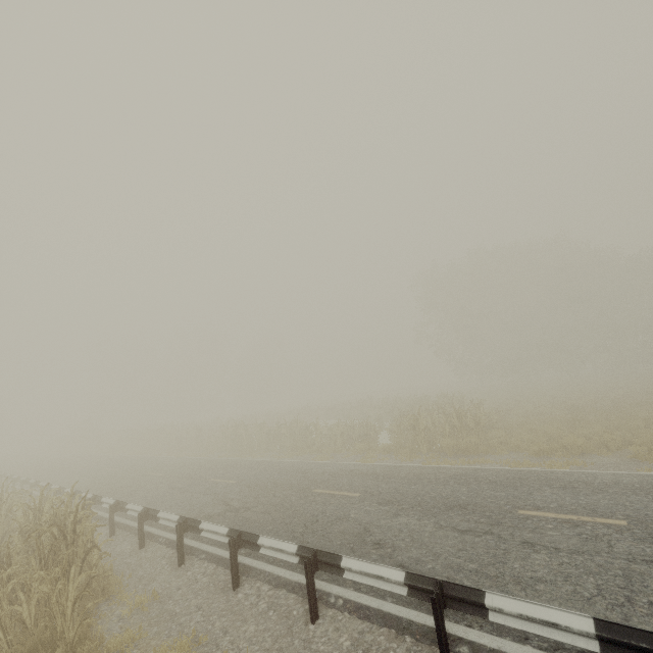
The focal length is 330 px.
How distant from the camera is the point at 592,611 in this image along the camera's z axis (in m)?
4.18

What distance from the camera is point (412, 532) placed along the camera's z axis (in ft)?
22.4

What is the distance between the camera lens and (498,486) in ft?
28.5

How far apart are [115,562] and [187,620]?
154 inches

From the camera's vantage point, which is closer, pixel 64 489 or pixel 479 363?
pixel 64 489

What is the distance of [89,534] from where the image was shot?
20.2ft

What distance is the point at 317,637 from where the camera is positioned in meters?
4.70

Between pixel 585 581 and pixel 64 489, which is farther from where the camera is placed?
pixel 64 489

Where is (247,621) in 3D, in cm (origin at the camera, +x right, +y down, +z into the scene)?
(-127, 473, 523)

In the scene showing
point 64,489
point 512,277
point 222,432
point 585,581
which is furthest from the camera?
point 512,277

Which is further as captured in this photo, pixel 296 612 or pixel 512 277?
pixel 512 277

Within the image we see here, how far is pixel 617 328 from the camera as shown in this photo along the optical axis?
104 ft

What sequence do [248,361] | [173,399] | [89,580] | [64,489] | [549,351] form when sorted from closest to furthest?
1. [89,580]
2. [64,489]
3. [549,351]
4. [173,399]
5. [248,361]

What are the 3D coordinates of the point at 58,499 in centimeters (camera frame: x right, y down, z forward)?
(-679, 439, 828)

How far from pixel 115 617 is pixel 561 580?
293 inches

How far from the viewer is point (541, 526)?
627cm

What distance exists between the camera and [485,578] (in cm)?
511
